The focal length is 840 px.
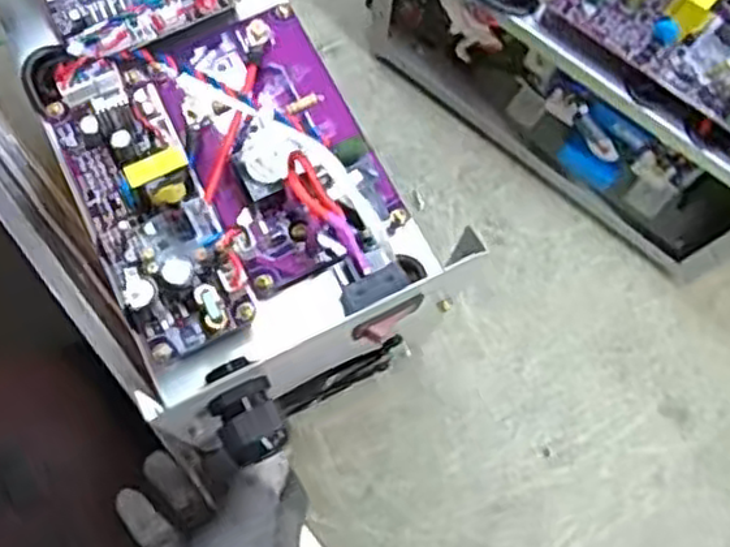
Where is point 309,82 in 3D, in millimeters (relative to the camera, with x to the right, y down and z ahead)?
(-29, -100, 429)

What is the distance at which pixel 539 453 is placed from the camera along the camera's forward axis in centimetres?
53.9

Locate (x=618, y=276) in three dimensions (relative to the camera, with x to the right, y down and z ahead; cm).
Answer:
(16.7, 0.0, 57.4)

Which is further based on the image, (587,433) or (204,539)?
(587,433)

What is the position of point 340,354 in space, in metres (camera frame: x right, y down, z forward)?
(-0.013, 0.040, 0.425)

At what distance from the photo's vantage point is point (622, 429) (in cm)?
54.7

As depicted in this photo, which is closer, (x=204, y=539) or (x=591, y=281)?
(x=204, y=539)

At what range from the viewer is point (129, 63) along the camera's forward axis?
1.321 feet

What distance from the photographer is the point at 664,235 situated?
22.27 inches

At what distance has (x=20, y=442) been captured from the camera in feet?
1.737

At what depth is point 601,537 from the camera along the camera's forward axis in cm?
52.7

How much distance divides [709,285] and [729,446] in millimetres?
103

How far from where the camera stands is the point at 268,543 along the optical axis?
16.09 inches

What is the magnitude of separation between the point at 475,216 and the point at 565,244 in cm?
6.2

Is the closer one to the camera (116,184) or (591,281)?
(116,184)

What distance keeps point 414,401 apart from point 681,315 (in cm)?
18.6

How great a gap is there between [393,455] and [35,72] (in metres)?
0.308

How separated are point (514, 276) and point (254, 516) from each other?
248 millimetres

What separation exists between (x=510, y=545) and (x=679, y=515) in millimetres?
104

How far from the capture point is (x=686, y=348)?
1.856 feet

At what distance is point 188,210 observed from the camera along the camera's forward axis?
0.392 meters
